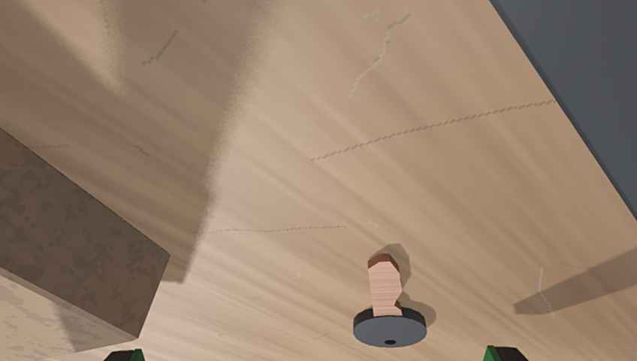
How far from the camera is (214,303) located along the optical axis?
11.9cm

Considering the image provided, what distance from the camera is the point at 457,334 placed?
0.412ft

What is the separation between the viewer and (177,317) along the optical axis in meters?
0.128

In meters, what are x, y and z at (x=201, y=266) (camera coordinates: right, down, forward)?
(-0.032, 0.024, 0.104)

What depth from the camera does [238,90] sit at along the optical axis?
0.064 m

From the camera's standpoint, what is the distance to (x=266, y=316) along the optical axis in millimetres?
124

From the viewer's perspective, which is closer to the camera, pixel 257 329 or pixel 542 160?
pixel 542 160

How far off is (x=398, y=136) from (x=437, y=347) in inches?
3.81

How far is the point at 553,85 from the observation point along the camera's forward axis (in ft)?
0.200

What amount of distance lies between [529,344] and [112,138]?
13.9 cm

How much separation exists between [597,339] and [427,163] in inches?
3.98

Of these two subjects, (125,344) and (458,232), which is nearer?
(458,232)

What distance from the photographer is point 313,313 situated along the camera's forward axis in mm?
121

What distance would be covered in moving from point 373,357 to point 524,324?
0.055 metres

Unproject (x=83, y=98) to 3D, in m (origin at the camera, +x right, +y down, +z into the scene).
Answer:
(-0.042, -0.015, 0.067)

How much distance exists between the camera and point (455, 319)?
118 millimetres

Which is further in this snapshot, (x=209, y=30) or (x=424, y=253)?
(x=424, y=253)

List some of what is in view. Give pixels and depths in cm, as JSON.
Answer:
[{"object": "key", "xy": [387, 310], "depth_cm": 11.1}]
